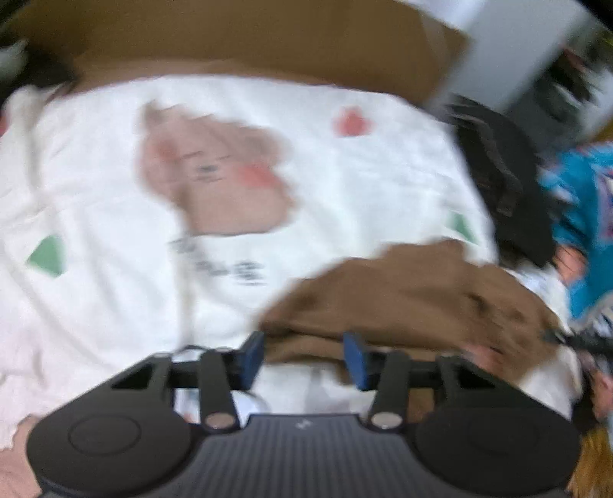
Looking at the point at (269, 120) and the point at (482, 179), the camera sits closer to the point at (269, 120).
The point at (228, 169) sits 29.4 cm from the camera.
Looking through the camera, the point at (463, 441) is about 4.5 cm away.
The camera sees the point at (455, 361) at a depth of 7.9 cm.
The z-distance from the camera to the point at (511, 126) is 38.2 cm.
The distance from the point at (511, 126) to the point at (269, 120) is 44.6 cm.
The distance from the camera to the point at (258, 145) is 31.7 cm.
Taking depth into account, the point at (228, 169) and the point at (482, 179) are 41.2 cm apart.
